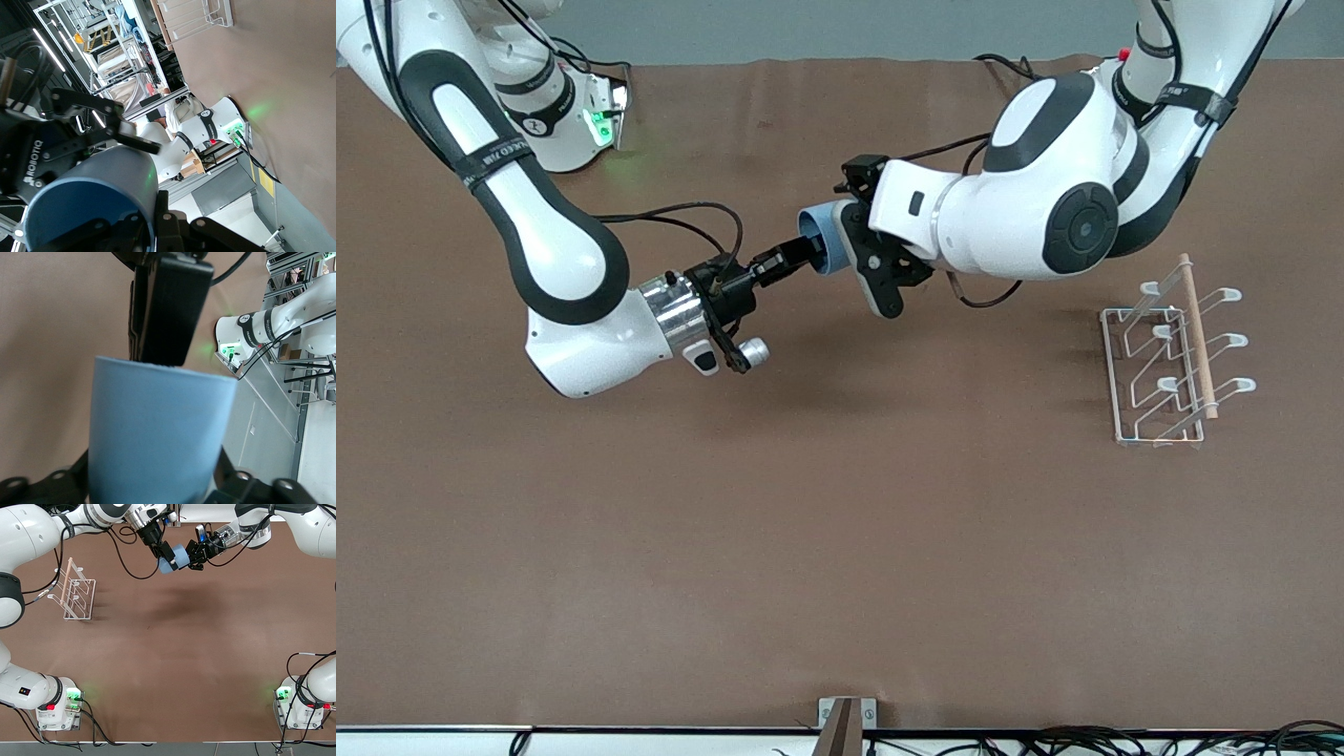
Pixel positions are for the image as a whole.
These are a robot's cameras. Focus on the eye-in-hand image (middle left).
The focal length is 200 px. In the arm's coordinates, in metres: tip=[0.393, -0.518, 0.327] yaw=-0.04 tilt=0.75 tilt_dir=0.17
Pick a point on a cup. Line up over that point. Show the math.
Cup: pixel (157, 431)
Going straight down, the gripper lands at: (55, 419)
Gap right in the image ≈ -0.046 m, after correcting for the viewing angle (in raw pixels, the point is right of the landing spot)
Gap up in the image ≈ 0.035 m, after correcting for the viewing angle (in raw pixels, the point is below the landing spot)
Image right, in the arm's axes = (cos(yaw), sin(yaw)) = (cos(-0.04), sin(-0.04)) = (0.999, -0.040)
Image up, in the arm's axes = (-sin(yaw), cos(yaw)) = (0.040, 0.999)
Move = gap right · image right + gap up · image up = -0.046 · (0.999, -0.040) + 0.035 · (0.040, 0.999) = (-0.045, 0.037) m
Target = tip + move = (0.393, -0.518) + (-0.045, 0.037) = (0.348, -0.481) m
Distance to move = √((-0.045)² + 0.037²) = 0.058 m
Lined up before moving (within 0.02 m)? 0.058 ≥ 0.02, so no
